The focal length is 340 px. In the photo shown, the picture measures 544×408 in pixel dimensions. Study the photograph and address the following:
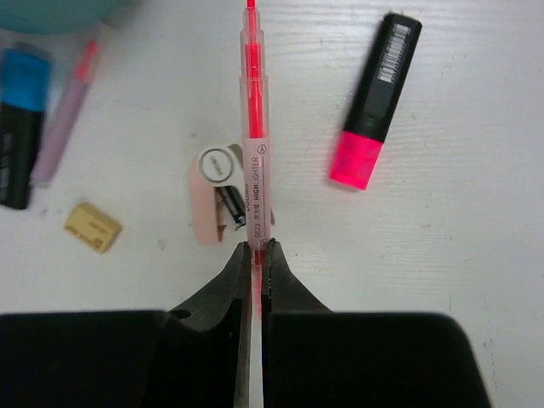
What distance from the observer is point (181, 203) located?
0.780 feet

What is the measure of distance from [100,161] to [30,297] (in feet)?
0.418

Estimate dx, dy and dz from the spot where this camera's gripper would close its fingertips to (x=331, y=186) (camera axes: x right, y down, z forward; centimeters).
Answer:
(4.5, -3.3, 8.2)

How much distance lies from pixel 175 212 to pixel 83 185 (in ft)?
0.223

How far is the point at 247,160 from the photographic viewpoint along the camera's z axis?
0.123 m

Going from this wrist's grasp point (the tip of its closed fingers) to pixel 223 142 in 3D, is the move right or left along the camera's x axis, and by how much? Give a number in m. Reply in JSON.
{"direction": "left", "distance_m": 0.028}

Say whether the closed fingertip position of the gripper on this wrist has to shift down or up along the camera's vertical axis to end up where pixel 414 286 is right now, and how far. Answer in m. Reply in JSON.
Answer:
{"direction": "down", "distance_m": 0.039}

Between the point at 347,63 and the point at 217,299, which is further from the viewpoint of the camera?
the point at 347,63

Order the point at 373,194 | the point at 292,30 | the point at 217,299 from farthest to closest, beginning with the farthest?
the point at 373,194, the point at 292,30, the point at 217,299

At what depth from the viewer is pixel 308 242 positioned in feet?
0.791

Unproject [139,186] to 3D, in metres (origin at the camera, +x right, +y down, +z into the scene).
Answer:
(-0.094, -0.014, 0.236)

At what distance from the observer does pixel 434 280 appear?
24.4 centimetres

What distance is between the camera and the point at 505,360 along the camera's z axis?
0.257 meters

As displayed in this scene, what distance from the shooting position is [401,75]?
7.91 inches

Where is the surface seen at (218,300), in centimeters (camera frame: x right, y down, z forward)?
(-1.4, 2.3, 8.4)

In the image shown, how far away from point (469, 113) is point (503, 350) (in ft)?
0.599

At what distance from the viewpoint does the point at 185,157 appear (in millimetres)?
230

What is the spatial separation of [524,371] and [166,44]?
354mm

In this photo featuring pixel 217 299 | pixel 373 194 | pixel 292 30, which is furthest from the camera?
pixel 373 194

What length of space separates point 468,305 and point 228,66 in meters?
0.241

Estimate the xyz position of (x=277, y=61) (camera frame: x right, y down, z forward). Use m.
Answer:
(0.003, -0.092, 0.213)

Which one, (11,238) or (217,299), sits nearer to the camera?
(217,299)

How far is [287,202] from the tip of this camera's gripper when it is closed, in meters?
0.090

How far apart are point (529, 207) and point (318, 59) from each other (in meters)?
0.176

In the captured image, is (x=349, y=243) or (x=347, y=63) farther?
(x=349, y=243)

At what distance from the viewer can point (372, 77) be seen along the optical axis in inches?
7.89

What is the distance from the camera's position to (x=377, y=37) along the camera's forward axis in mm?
203
